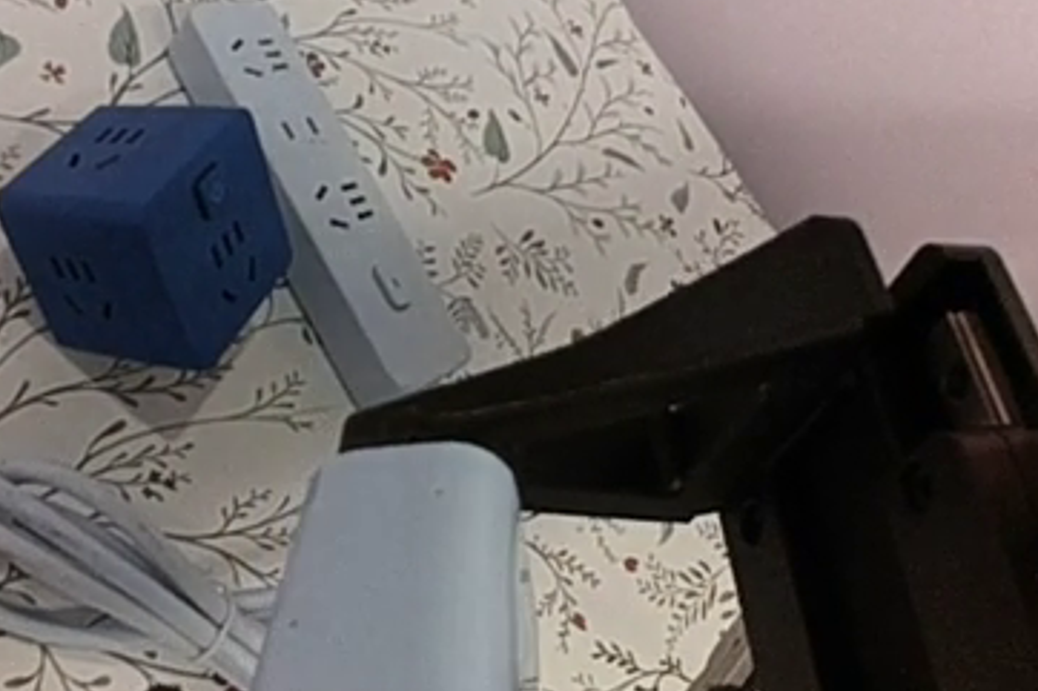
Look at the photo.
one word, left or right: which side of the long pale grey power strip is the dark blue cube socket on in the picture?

Left.

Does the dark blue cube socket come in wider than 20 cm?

No.

